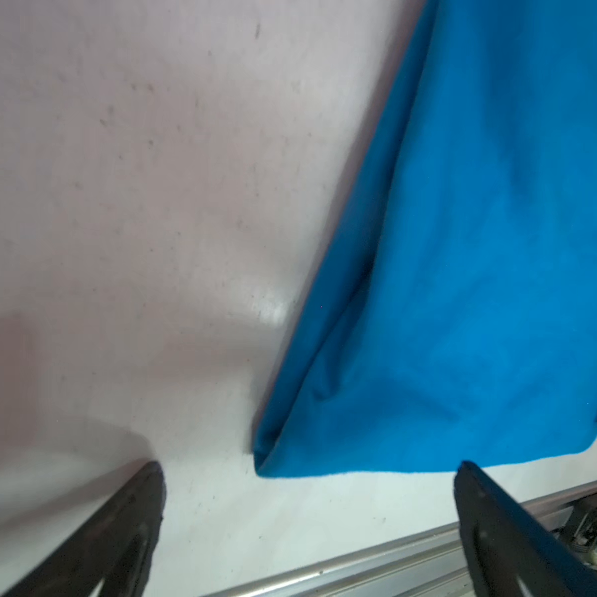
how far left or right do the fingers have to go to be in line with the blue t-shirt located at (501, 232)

Right by 69 millimetres

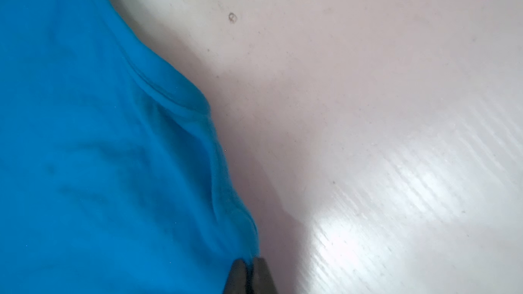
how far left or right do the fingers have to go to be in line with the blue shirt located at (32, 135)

Left by 134 millimetres

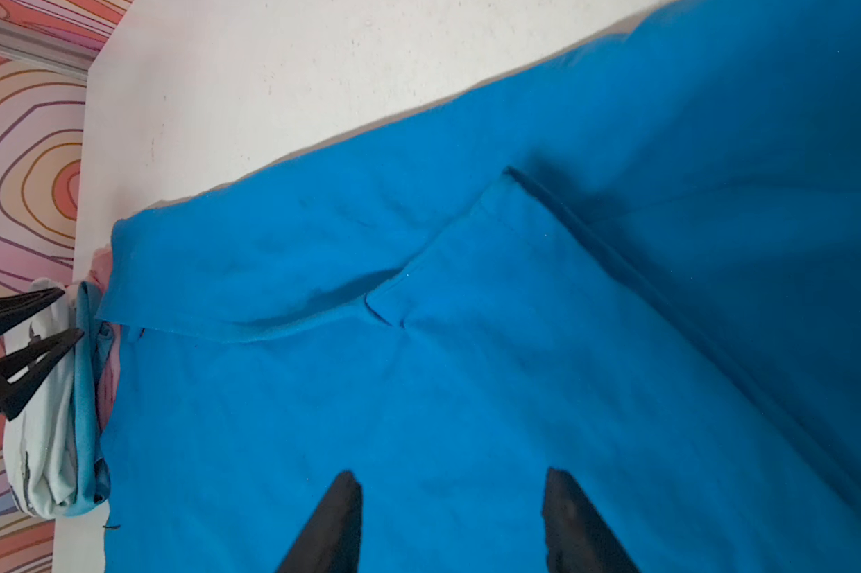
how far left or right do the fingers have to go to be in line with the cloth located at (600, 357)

Right by 48 millimetres

